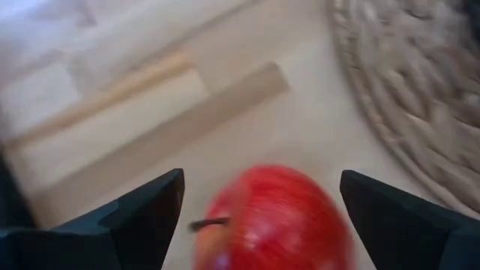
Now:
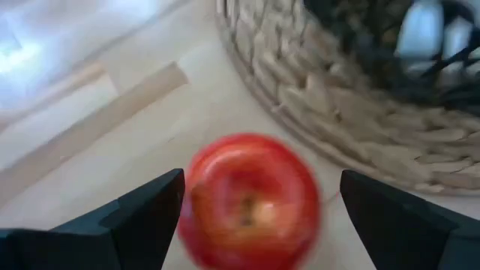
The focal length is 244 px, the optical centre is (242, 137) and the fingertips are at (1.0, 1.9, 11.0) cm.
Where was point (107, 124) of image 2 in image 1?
[194, 129]
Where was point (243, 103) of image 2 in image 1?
[352, 127]
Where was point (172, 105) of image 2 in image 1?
[269, 116]
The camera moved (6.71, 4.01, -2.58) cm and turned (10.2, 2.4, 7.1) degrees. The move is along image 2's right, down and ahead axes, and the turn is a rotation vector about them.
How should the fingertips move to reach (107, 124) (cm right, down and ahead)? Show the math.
Match in image 1: (194, 129)
Lens distortion: small
With the camera's turn undone = (194, 129) rotated by (-10.2, -2.4, -7.1) degrees = (185, 180)
Shift in x = 185 − 107 = 78 px
Pixels from centre = 185 − 242 = -57 px
Depth = (focal length × move right − pixels from centre × move ahead) / shift = (244 × 6.71 − (-57) × (-2.58)) / 78 = (1637.24 − 147.06) / 78 = 1490.18 / 78 = 19.1 cm
Right of the camera = (x − centre x) × depth / focal length = (107 − 242) × 19.1 / 244 = -10.6 cm
Down from the camera = (y − centre y) × depth / focal length = (124 − 137) × 19.1 / 244 = -1.0 cm
Offset = (right, down, depth) − fingertips = (-10.6, -1.0, 19.1) − (1.0, 1.9, 11.0) = (-11.6, -2.9, 8.1) cm
Would closing now pinch that exact spot? no
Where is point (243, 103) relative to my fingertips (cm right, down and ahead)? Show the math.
Match in image 1: (352, 127)
Lens distortion: small
With the camera's turn undone = (352, 127) rotated by (-10.2, -2.4, -7.1) degrees = (341, 158)
Shift in x = 341 − 243 = 98 px
Pixels from centre = 341 − 242 = 99 px
Depth = (focal length × move right − pixels from centre × move ahead) / shift = (244 × 6.71 − 99 × (-2.58)) / 98 = (1637.24 − (-255.42)) / 98 = 1892.66 / 98 = 19.3 cm
Right of the camera = (x − centre x) × depth / focal length = (243 − 242) × 19.3 / 244 = 0.1 cm
Down from the camera = (y − centre y) × depth / focal length = (103 − 137) × 19.3 / 244 = -2.7 cm
Offset = (right, down, depth) − fingertips = (0.1, -2.7, 19.3) − (1.0, 1.9, 11.0) = (-0.9, -4.6, 8.3) cm
Would closing now pinch that exact spot? no
